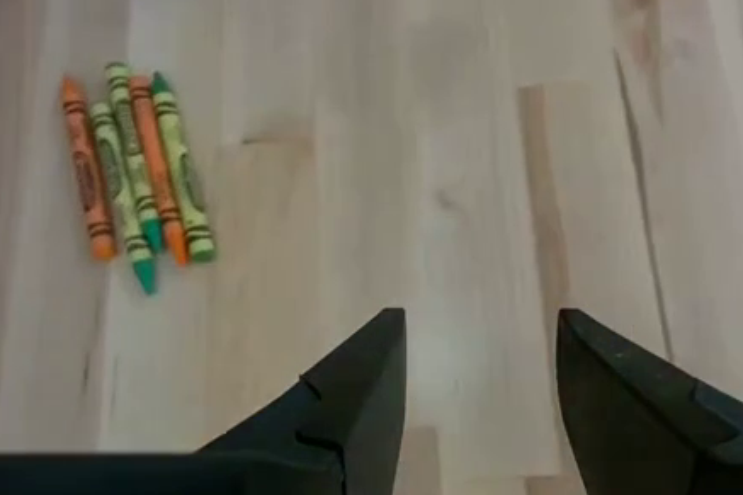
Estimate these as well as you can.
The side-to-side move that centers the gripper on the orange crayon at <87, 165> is 163 mm left.
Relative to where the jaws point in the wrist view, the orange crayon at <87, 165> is 4 mm up.
